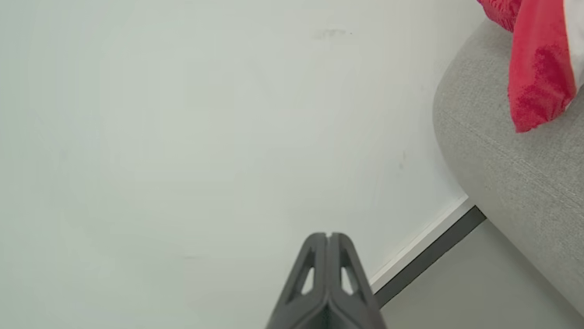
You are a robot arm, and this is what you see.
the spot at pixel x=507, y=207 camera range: 30.1 centimetres
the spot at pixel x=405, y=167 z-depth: 62.7 centimetres
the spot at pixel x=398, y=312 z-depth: 71.0 centimetres
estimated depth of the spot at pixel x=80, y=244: 65.2 centimetres
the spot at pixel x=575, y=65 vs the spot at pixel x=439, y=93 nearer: the spot at pixel x=575, y=65
